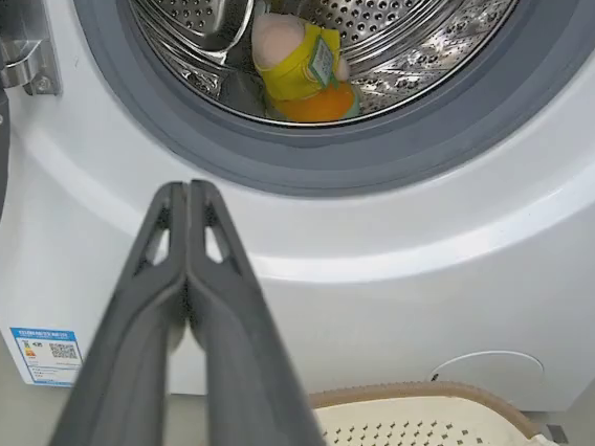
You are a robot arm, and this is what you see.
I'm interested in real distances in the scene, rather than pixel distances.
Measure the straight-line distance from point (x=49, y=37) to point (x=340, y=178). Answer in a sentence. I get 24.0 cm.
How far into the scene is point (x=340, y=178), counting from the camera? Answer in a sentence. The depth is 41.4 cm.
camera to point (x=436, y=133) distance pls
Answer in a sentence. That's 41.1 cm.
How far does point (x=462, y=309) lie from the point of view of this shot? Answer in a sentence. Point (x=462, y=309) sits about 50.0 cm away.
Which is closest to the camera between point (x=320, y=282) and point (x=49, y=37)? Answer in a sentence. It's point (x=49, y=37).
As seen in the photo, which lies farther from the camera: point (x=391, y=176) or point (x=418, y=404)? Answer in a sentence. Point (x=418, y=404) is the farther one.
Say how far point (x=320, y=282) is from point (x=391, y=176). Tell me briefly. Around 11.4 cm.
